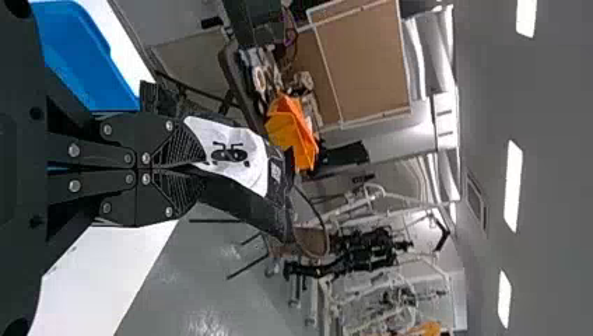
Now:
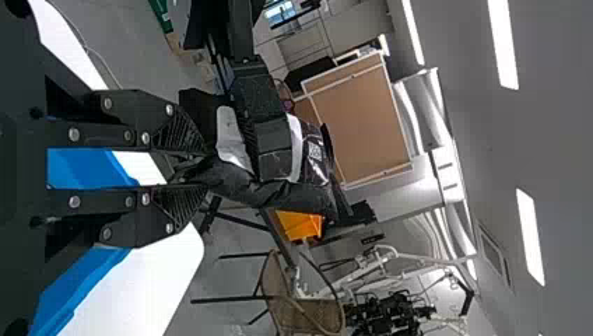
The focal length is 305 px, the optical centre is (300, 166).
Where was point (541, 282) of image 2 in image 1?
[514, 229]
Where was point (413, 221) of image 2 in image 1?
[405, 164]
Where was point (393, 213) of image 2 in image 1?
[387, 155]
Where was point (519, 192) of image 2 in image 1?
[511, 145]
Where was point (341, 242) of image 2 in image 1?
[333, 179]
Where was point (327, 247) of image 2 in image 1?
[319, 182]
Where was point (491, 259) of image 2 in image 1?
[472, 205]
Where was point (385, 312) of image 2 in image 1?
[366, 244]
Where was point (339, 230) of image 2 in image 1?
[331, 168]
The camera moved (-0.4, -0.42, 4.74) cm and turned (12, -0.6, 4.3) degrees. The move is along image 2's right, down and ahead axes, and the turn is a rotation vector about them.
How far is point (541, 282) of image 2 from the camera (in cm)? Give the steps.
Match in image 1: (514, 229)
Lens distortion: small
With the camera's turn undone = (514, 229) rotated by (-12, 0.6, -4.3) degrees = (540, 282)
Shift in x = 540 - 541 = -1 px, too small to triangulate
Estimated depth ~ 349.5 cm
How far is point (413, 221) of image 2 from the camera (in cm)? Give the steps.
Match in image 1: (405, 164)
Lens distortion: small
With the camera's turn undone = (405, 164) rotated by (-12, 0.6, -4.3) degrees = (413, 221)
Shift in x = 413 - 413 = 0 px, too small to triangulate
Estimated depth ~ 512.4 cm
